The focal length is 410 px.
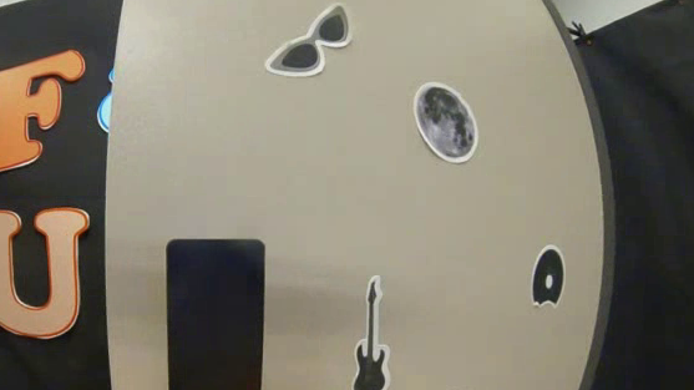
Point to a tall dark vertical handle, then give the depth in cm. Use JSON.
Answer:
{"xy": [216, 358], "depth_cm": 11.8}

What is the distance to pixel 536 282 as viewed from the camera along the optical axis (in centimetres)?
25.4

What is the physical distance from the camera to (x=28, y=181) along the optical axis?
25.24 inches

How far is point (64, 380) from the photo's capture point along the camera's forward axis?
58.1cm

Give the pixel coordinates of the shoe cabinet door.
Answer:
(356, 208)

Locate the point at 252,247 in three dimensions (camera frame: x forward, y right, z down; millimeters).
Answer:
(131, -31, 20)

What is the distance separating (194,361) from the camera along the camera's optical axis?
0.377 ft

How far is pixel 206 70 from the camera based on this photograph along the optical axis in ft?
0.553

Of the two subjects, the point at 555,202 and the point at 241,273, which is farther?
the point at 555,202

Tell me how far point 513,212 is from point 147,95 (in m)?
0.221

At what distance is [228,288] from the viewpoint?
0.409ft

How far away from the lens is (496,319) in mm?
236

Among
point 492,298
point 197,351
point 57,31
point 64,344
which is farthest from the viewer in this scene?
point 57,31

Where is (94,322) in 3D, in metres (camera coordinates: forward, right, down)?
(0.607, -0.456, 0.262)

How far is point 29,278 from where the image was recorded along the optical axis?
0.600 metres

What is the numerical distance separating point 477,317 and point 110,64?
2.849ft

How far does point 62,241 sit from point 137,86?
2.166 ft

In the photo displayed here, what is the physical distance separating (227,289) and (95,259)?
2.151ft
